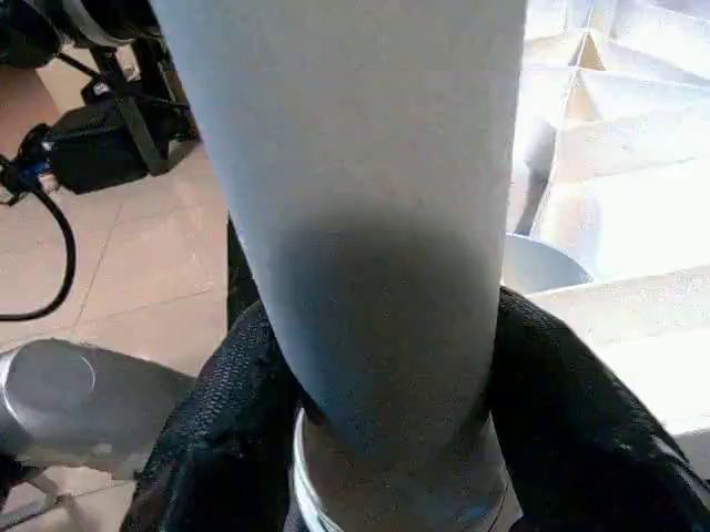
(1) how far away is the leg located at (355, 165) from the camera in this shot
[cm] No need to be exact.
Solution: 5 centimetres or so.
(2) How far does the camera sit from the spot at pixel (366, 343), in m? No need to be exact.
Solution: About 0.07 metres from the camera.
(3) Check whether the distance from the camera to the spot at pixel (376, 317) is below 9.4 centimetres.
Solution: Yes.
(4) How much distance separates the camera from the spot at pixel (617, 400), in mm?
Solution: About 66 millimetres.
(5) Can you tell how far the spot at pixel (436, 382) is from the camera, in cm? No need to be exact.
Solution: Estimated at 7 centimetres.
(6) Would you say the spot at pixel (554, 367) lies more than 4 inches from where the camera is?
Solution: No.
